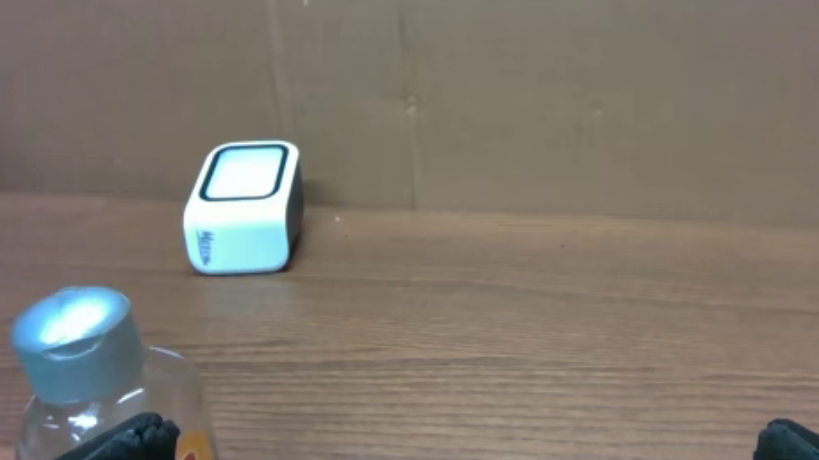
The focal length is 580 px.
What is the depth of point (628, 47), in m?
0.554
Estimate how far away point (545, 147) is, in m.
0.606
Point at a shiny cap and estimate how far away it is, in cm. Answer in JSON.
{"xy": [77, 343], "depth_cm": 17.4}
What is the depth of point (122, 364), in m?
0.184
